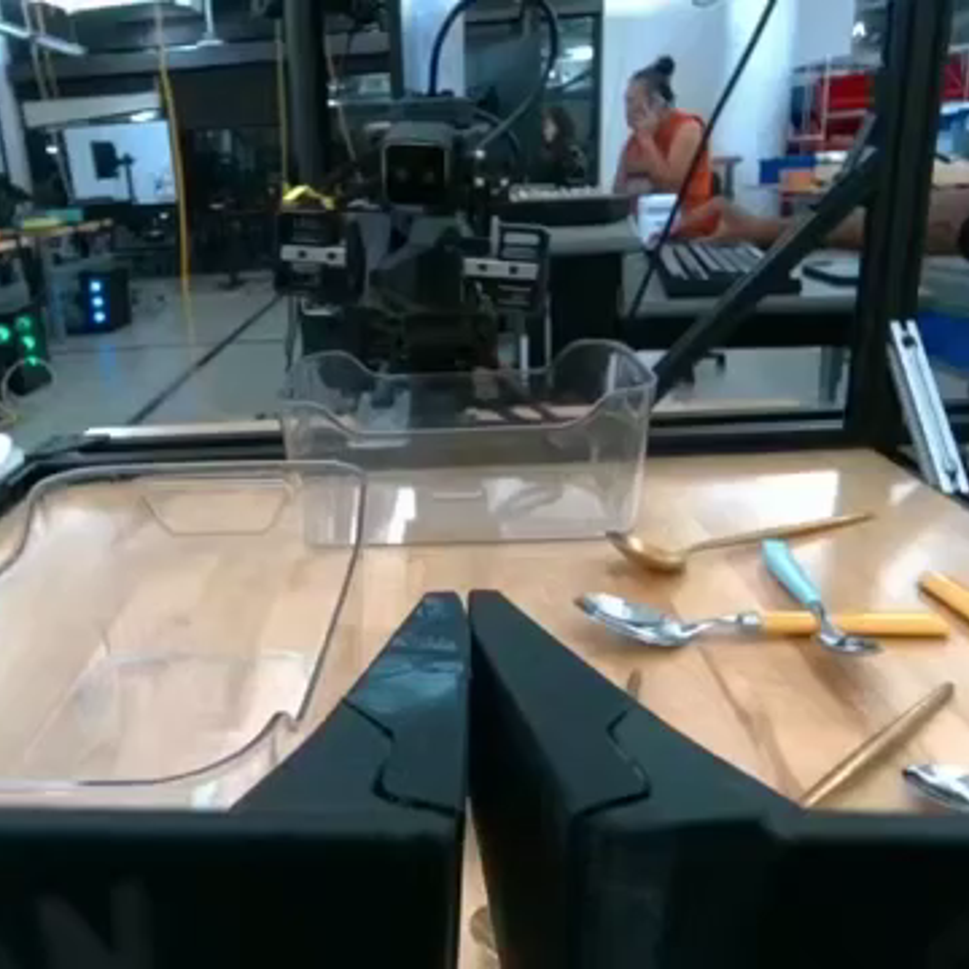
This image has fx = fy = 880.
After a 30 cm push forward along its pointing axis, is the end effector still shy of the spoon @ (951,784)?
no
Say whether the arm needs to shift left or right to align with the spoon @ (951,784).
right
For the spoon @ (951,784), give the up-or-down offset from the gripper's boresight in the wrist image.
down by 16.0 cm
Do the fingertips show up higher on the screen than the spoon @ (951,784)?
yes
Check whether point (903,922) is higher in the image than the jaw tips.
no
